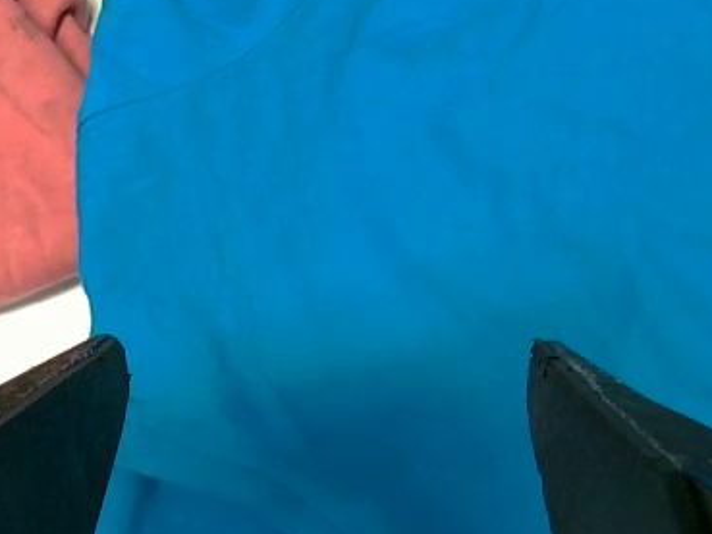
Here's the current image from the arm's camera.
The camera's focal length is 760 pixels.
In camera coordinates, the spot at pixel (307,178) has a depth of 0.285 meters.
Checking the spot at pixel (82,116) against the spot at pixel (570,421), the one with less depth is the spot at pixel (570,421).
From the lens, the spot at pixel (479,351) is about 0.283 meters away.
The depth of the spot at pixel (58,398) is 0.115 meters.
Measured from the camera, the spot at pixel (207,257) is 0.274 meters away.
The distance separating the spot at pixel (479,351) and the spot at pixel (570,421) is roughly 0.165 meters.
Seen from the camera, the spot at pixel (340,53) lies at a depth of 0.285 meters.
